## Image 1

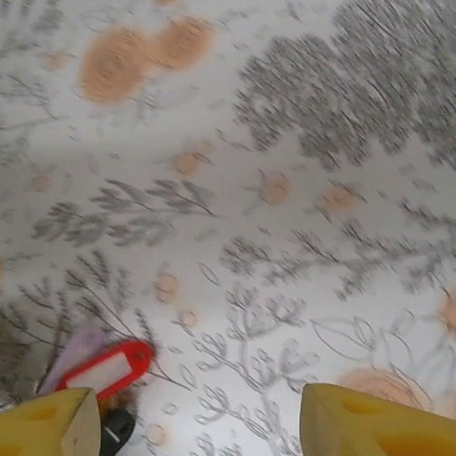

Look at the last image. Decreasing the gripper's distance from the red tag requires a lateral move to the left.
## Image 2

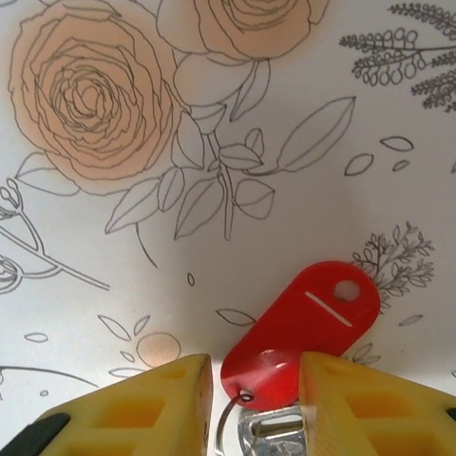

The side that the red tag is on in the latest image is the right.
